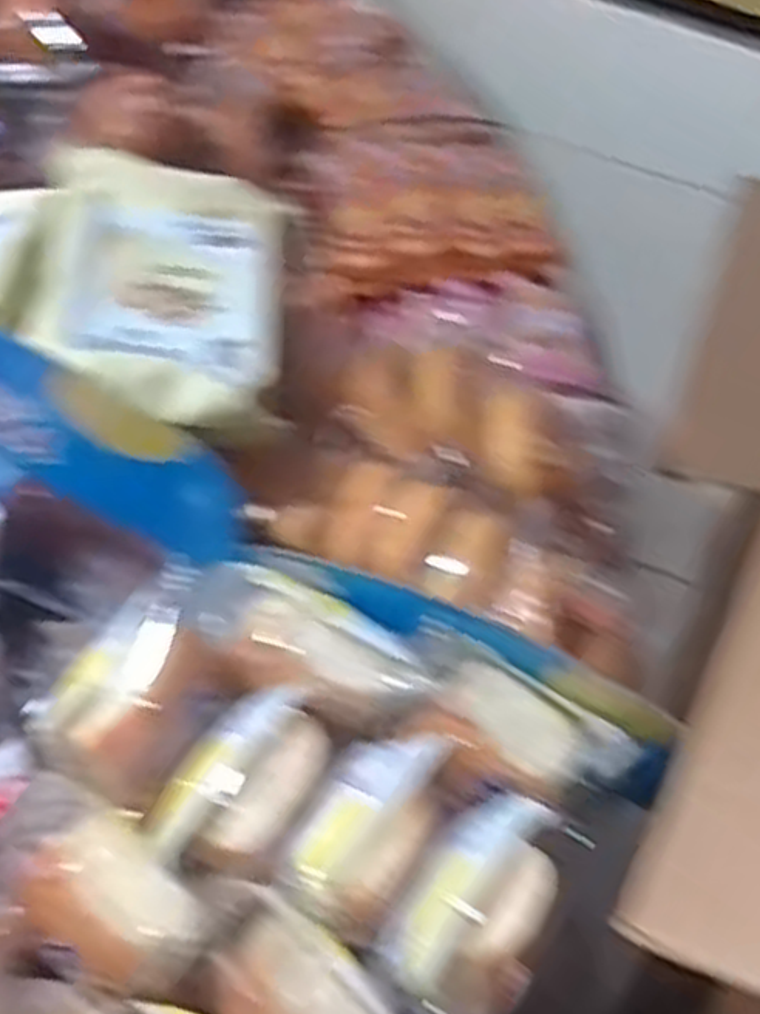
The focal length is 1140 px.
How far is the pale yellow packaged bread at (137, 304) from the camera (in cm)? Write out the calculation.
Opposite edges: (19, 315), (280, 370)
Real span ≈ 14.3 cm
Span in pixels = √((280 − 19)² + (370 − 315)²) = 267 px
Distance from the camera = focal length × real span ÷ span in pixels = 1140 × 14.3 ÷ 267 = 61.1 cm
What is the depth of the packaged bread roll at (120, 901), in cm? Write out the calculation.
Opposite edges: (31, 849), (165, 984)
Real span ≈ 8.9 cm
Span in pixels = √((165 − 31)² + (984 − 849)²) = 190 px
Distance from the camera = focal length × real span ÷ span in pixels = 1140 × 8.9 ÷ 190 = 53.4 cm
